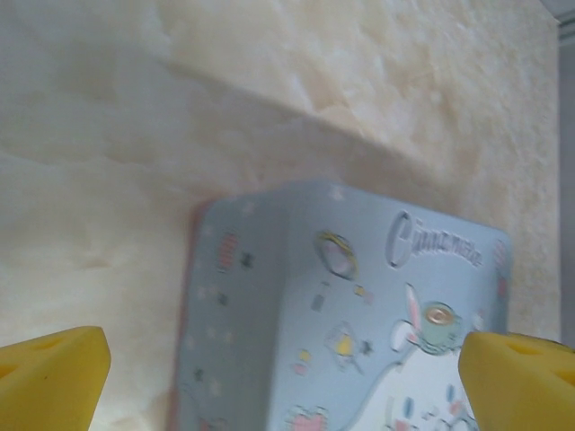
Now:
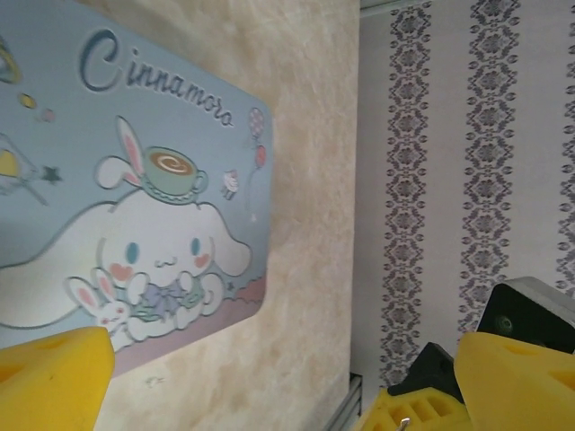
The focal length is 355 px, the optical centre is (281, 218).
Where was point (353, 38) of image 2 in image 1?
[552, 73]
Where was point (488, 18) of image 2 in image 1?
out of view
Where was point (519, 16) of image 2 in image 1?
out of view
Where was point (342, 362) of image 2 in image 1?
out of view
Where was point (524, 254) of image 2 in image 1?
out of view
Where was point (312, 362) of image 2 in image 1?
out of view
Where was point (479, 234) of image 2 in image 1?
out of view
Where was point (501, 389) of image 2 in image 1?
on the gripper
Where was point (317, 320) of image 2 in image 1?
hidden
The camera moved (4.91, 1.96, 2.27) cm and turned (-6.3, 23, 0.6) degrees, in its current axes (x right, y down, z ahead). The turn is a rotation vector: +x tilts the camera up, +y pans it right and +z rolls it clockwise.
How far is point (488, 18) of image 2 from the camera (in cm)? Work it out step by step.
In image 1: out of view, so can't triangulate
Estimated depth ≈ 58.3 cm
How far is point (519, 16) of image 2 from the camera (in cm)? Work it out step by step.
In image 1: out of view, so can't triangulate
Estimated depth ≈ 56.2 cm
